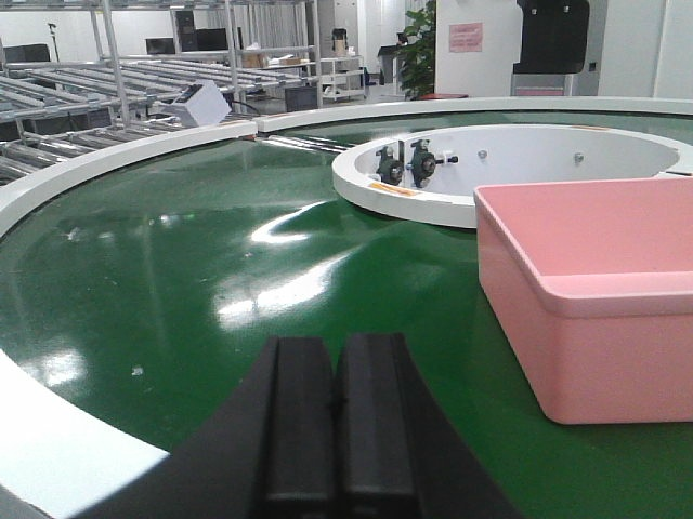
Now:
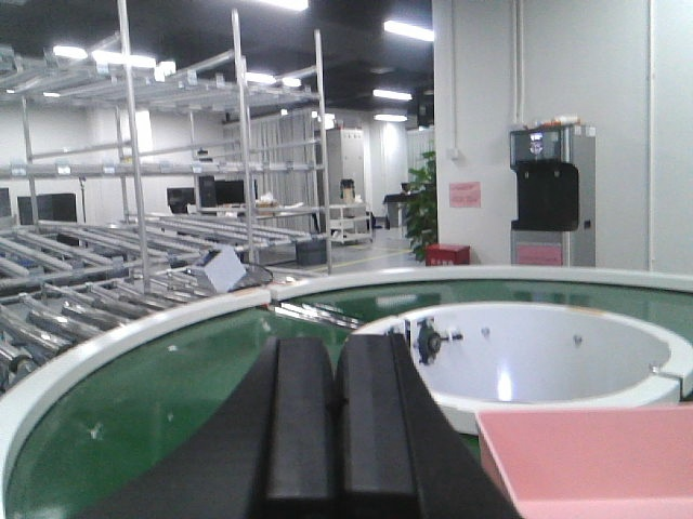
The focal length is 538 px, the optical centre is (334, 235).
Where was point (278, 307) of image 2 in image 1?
[266, 139]
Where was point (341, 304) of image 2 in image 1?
[333, 136]
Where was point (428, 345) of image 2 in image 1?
[422, 167]
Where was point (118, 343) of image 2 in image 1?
[96, 164]
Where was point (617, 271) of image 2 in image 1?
[624, 98]
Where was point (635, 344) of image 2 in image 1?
[639, 155]
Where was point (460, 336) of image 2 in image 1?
[456, 159]
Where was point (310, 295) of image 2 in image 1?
[299, 128]
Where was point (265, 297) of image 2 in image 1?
[251, 129]
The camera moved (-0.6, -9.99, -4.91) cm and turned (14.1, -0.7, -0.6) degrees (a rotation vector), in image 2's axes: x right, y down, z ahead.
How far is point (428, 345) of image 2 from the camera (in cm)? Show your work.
Same point in image 1: (422, 167)
Lens distortion: small
With the camera's turn undone = (422, 167) rotated by (-14.1, 0.7, 0.6) degrees = (429, 301)
Shift in y = 301 - 345 = -44 px
Pixels from centre = 301 - 235 = 66 px
Depth = (focal length * move down - pixels from centre * move ahead) / shift = (538 * (-9.99) - 66 * (-4.91)) / (-44) = (-5374.62 - (-324.06)) / (-44) = -5050.56 / (-44) = 114.8 cm
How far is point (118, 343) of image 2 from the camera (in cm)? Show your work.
Same point in image 1: (96, 164)
Lens distortion: small
With the camera's turn undone = (96, 164) rotated by (-14.1, 0.7, 0.6) degrees = (104, 295)
Shift in y = 295 - 343 = -48 px
Pixels from centre = 295 - 235 = 60 px
Depth = (focal length * move down - pixels from centre * move ahead) / shift = (538 * (-9.99) - 60 * (-4.91)) / (-48) = (-5374.62 - (-294.6)) / (-48) = -5080.02 / (-48) = 105.8 cm
